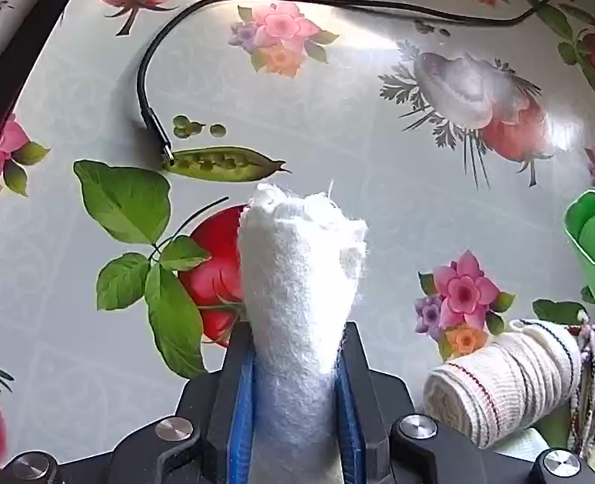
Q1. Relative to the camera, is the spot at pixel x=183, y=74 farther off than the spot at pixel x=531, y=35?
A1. No

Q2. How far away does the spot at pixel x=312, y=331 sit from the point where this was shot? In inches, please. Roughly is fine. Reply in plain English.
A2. I'd estimate 4 in.

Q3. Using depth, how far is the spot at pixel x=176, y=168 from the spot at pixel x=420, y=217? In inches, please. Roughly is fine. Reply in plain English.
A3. roughly 5 in

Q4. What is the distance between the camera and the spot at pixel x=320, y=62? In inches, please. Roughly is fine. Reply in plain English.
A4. Its depth is about 10 in.

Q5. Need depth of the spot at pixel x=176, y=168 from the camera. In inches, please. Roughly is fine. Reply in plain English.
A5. I'd say 8 in.

